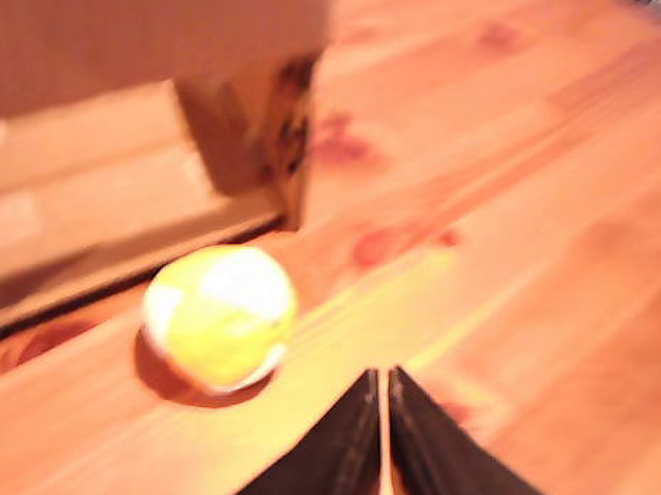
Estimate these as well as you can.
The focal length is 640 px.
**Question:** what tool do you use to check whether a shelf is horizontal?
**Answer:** a spirit level

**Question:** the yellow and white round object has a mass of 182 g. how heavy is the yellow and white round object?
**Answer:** it has a mass of 182 g.

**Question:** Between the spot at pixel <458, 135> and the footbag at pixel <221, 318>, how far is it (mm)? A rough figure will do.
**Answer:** 223 millimeters

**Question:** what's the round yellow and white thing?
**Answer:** it looks like a small soft ball, maybe a footbag.

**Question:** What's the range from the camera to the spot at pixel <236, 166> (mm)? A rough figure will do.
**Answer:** 328 millimeters

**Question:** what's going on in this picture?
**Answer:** a blurry close-up of a wooden plank surface with a small yellow and white ball next to a brown box-like object, and dark gripper tips at the bottom edge.

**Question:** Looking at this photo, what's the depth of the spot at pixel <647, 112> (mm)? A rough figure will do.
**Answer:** 430 millimeters

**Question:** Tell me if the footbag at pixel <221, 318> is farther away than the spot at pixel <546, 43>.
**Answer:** nope

